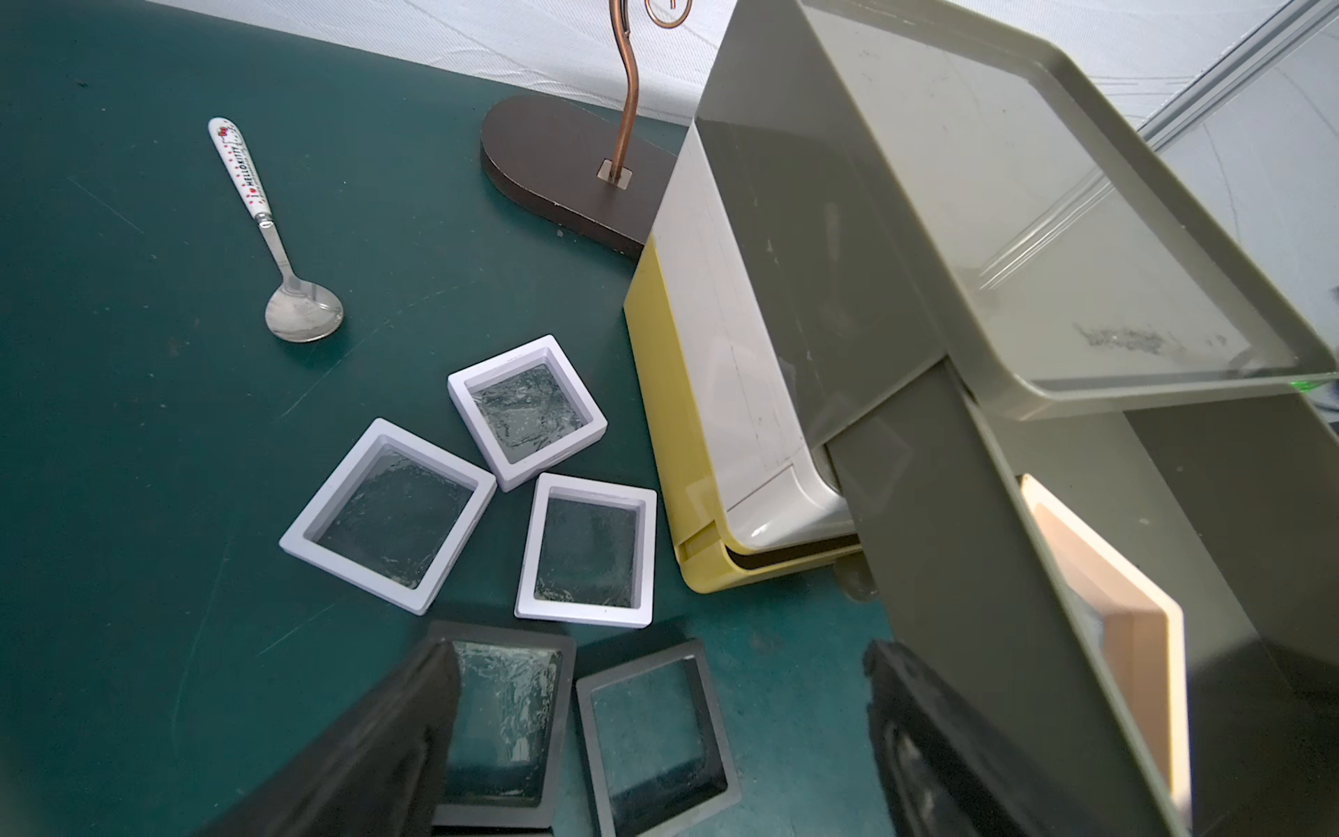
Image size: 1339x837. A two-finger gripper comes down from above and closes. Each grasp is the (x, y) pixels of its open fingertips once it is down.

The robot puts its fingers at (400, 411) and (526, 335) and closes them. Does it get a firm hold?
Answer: No

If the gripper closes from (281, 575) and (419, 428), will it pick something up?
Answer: Yes

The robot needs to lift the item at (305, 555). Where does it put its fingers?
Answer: [[367, 423], [489, 543]]

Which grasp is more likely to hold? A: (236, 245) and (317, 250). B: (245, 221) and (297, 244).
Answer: A

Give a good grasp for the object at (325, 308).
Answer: [[232, 229], [297, 221]]

